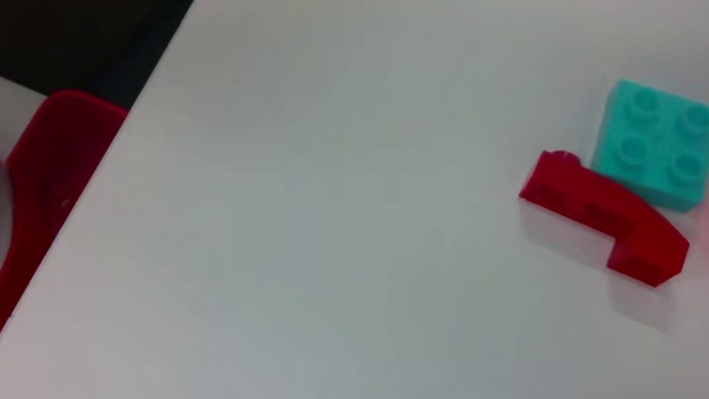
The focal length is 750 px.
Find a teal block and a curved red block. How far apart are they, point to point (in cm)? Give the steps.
Teal block: at (654, 140), depth ≈ 21.6 cm
Curved red block: at (603, 218), depth ≈ 20.9 cm
Offset across the image ≈ 2.8 cm
Depth offset = 21.6 − 20.9 = 0.7 cm
Distance = √(offset across the image² + depth offset²) = √(2.8² + 0.7²) = 2.9 cm
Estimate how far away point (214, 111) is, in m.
0.221
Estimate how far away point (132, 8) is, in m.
1.000
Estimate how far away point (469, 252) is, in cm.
21.4
